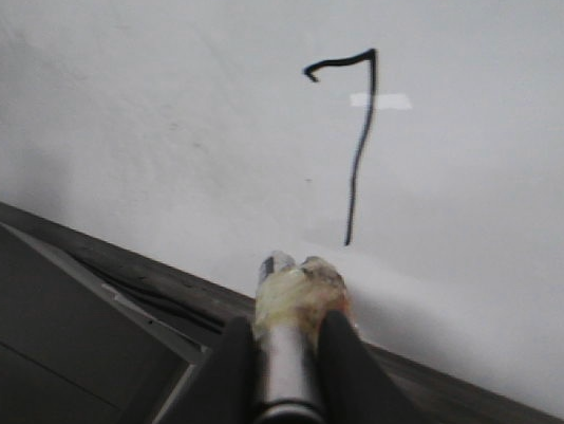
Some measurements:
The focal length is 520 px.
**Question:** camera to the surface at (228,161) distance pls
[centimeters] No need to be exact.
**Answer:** 26

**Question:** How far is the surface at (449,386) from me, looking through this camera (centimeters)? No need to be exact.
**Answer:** 20

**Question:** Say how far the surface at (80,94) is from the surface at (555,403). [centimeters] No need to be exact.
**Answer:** 31

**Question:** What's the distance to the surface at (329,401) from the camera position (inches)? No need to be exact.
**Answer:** 3

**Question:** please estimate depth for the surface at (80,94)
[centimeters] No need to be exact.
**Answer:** 34

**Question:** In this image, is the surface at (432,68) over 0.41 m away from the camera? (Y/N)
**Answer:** N

